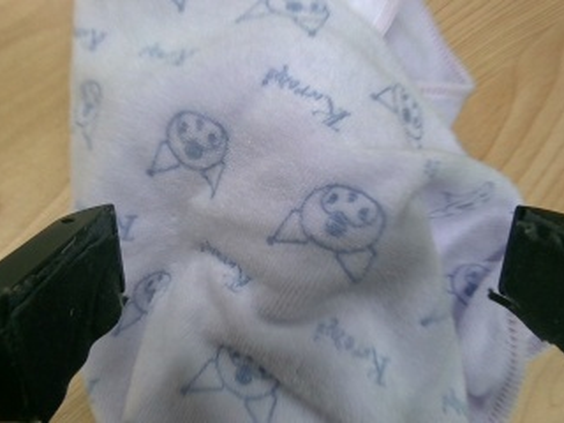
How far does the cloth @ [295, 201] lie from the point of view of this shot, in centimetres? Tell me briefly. Seen from the camera, the cloth @ [295, 201] lies at a depth of 9.4 centimetres.
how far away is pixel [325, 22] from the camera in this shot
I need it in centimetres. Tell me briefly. In this image, the depth of pixel [325, 22] is roughly 10.7 centimetres.
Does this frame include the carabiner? No.
